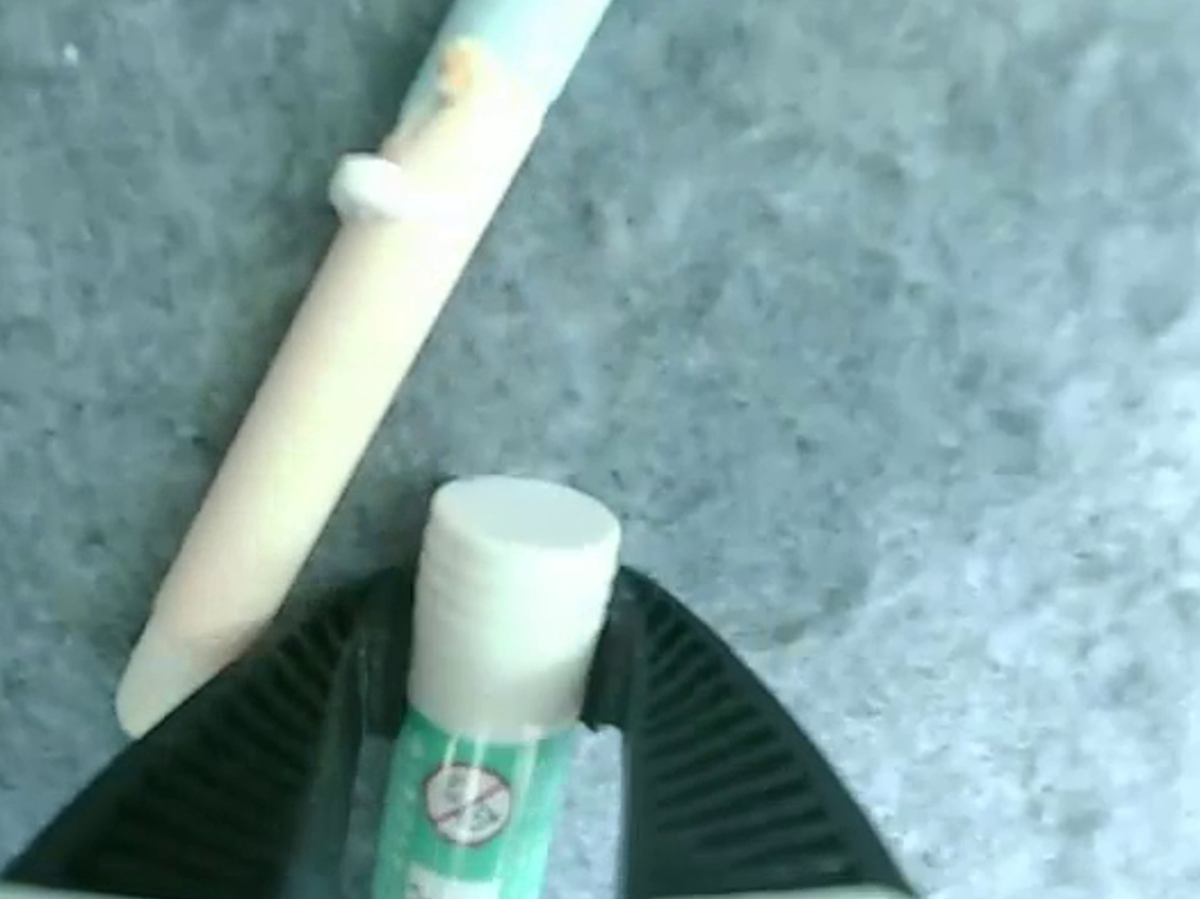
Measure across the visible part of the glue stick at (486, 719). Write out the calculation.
Real size ≈ 1.8 cm
Edge pixels: (409, 708), (574, 732)
Size in pixels = √((574 - 409)² + (732 - 708)²) = 167 px
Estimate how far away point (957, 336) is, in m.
0.10
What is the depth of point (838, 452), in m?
0.11
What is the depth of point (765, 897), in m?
0.08
